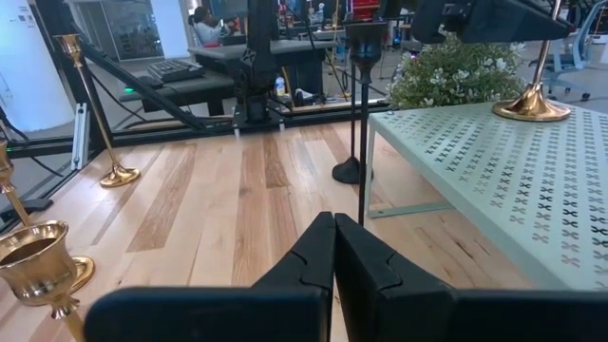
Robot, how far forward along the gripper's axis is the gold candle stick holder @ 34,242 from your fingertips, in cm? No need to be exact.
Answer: Roughly 3 centimeters.
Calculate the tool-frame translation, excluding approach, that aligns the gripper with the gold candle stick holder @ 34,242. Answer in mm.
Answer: Move the gripper 143 millimeters left and 29 millimeters down.
